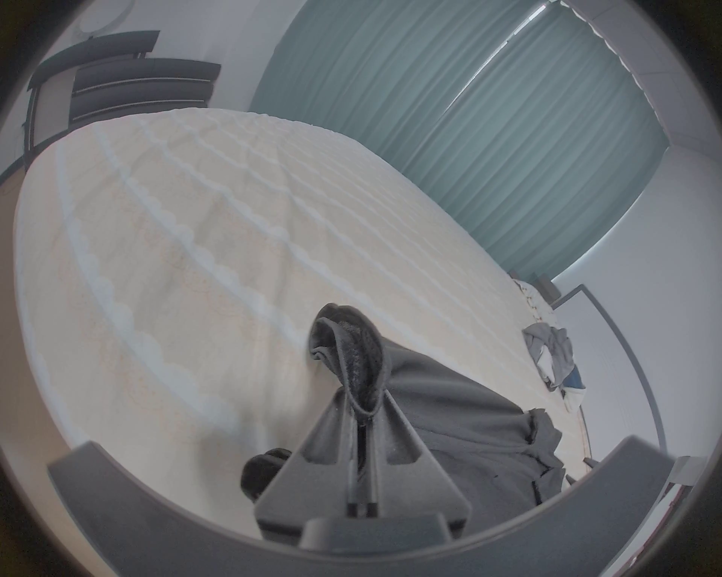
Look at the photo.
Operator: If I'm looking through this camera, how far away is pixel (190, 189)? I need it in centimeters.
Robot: 15.3
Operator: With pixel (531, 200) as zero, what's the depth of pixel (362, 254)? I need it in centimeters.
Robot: -86.7
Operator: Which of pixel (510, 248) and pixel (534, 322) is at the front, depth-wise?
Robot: pixel (534, 322)
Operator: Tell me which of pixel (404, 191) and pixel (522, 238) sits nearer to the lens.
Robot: pixel (404, 191)
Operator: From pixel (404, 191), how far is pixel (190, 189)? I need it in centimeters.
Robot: 76.7
